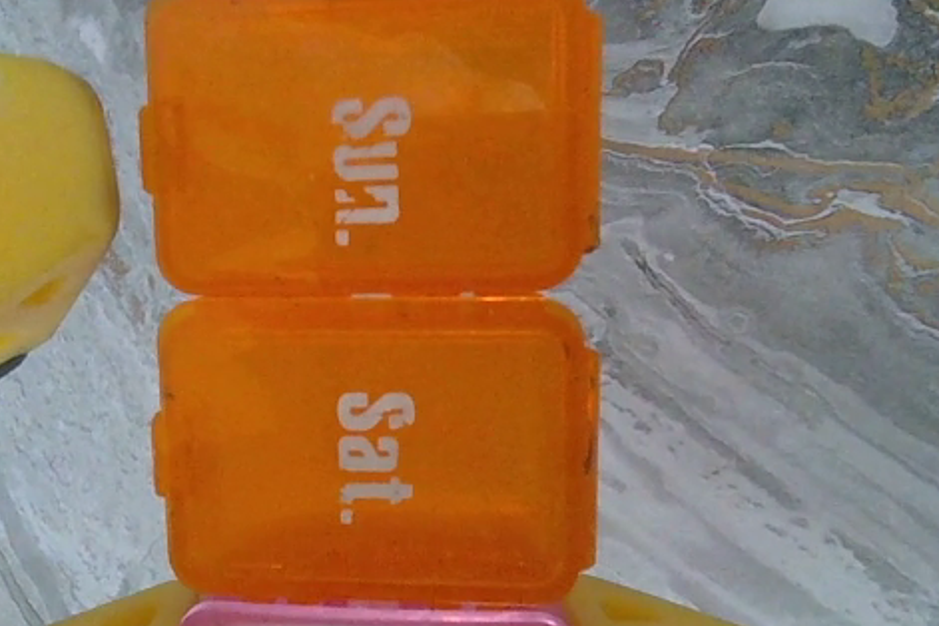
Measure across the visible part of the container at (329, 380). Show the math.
Actual span ≈ 3.9 cm
Edges: (162, 380), (597, 380)
Span in pixels = 597 − 162 = 435 px
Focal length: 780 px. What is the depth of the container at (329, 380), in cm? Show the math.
Distance from the camera = focal length × actual span / span in pixels = 780 × 3.9 / 435 = 7.0 cm
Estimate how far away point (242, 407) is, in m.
0.07
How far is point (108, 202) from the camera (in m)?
0.07
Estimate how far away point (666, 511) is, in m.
0.14
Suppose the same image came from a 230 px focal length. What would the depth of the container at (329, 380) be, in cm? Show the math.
Distance from the camera = focal length × actual span / span in pixels = 230 × 3.9 / 435 = 2.1 cm
